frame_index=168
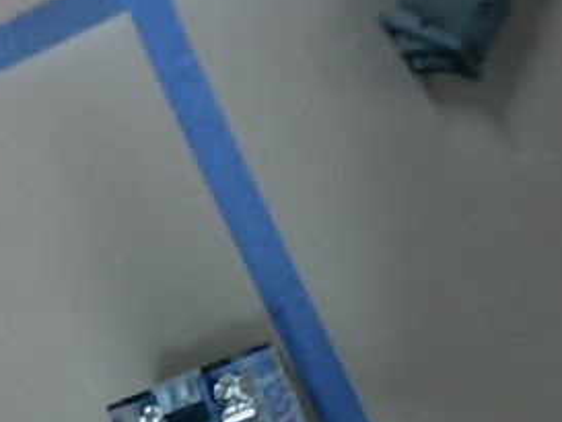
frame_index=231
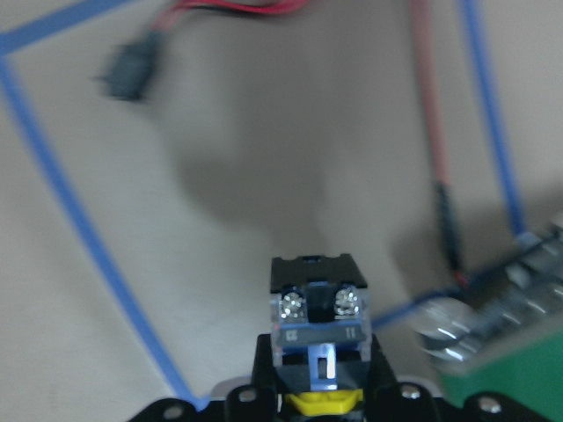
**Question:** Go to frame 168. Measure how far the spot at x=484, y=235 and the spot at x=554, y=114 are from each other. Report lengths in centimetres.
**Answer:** 3.1cm

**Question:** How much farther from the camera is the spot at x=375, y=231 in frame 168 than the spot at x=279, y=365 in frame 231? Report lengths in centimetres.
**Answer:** 9.2cm

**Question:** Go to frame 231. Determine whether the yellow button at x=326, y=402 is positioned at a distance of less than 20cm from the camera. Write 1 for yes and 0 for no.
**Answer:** 1

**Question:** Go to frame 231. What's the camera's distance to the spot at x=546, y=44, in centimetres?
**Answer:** 23.9cm

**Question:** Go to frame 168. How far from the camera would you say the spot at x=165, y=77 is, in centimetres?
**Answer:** 22.4cm

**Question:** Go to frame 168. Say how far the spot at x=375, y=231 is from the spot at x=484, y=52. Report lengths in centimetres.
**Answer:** 4.5cm

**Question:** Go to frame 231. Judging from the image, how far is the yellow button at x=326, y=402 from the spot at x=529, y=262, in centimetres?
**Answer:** 15.8cm

